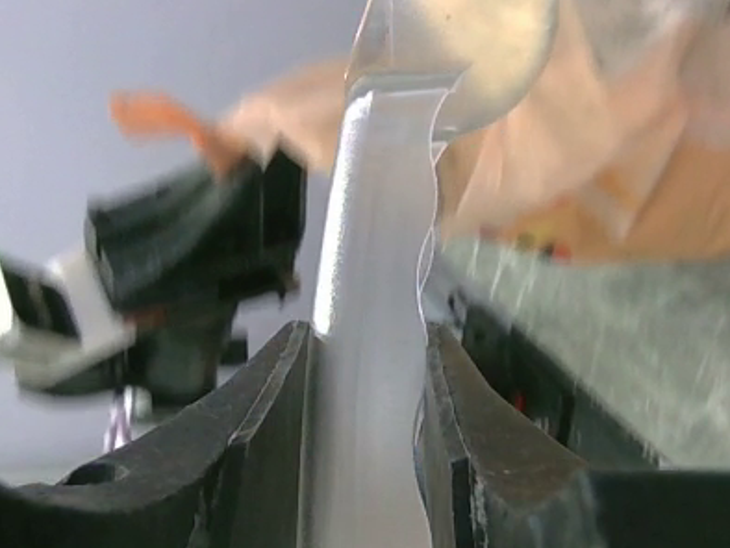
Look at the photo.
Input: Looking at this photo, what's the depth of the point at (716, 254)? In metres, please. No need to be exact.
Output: 0.32 metres
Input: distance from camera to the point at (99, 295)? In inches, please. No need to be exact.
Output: 14 inches
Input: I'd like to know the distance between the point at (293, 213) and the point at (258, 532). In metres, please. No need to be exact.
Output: 0.30 metres
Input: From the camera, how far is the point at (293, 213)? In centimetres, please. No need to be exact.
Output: 38 centimetres
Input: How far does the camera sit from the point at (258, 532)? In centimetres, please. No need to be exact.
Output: 9 centimetres
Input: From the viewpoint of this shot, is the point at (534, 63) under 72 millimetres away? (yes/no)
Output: No
